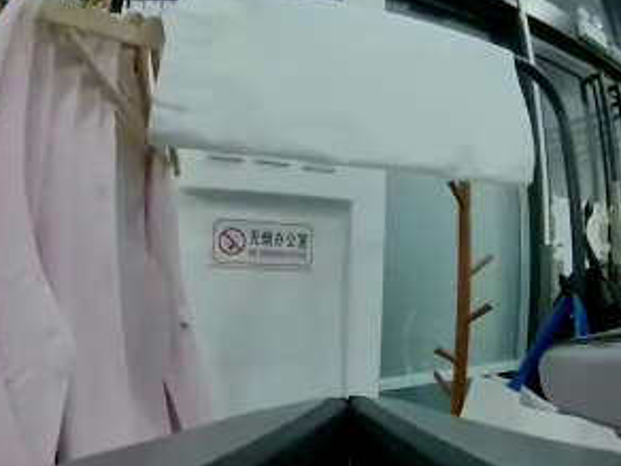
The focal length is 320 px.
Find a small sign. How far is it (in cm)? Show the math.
Position in the image: (260, 241)
Opposite edges: (212, 241), (313, 248)
Size in the image = sqrt((313 - 212)**2 + (248 - 241)**2) = 101 px
True size ~ 25.4 cm
Distance = focal length * true size / size in the image = 320 * 25.4 / 101 = 80.5 cm
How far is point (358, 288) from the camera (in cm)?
82.8
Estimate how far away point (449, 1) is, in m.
1.45
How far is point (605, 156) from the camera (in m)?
1.75
